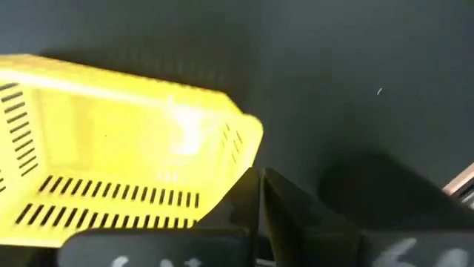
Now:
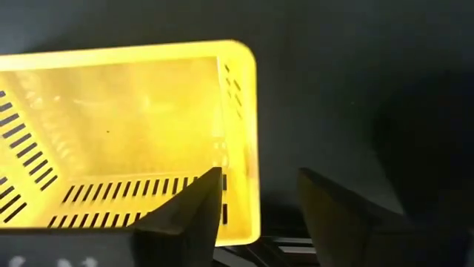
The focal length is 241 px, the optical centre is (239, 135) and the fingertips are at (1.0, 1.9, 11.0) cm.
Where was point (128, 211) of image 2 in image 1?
[107, 211]
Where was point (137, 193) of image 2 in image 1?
[117, 195]
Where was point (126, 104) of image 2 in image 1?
[126, 122]
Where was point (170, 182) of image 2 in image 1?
[149, 191]
